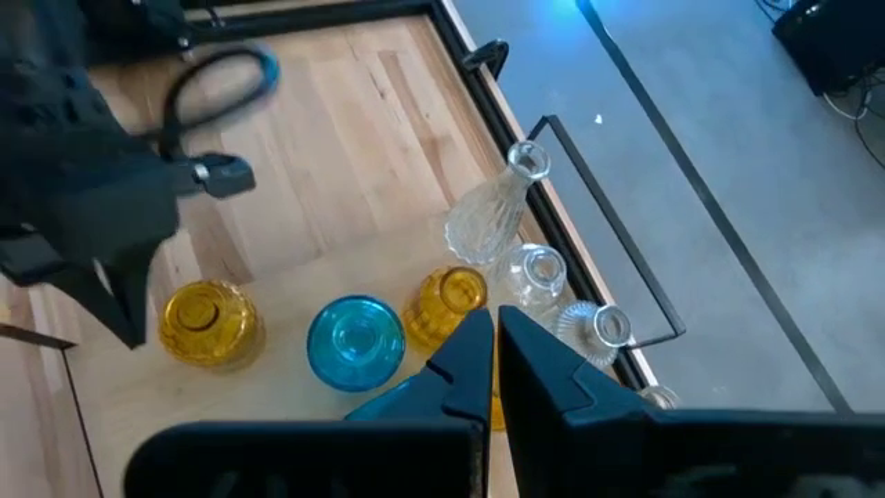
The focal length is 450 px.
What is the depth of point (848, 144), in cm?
213.7
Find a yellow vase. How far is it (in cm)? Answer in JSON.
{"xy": [210, 324], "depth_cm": 28.9}
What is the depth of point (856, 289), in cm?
182.1
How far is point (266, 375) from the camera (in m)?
0.371
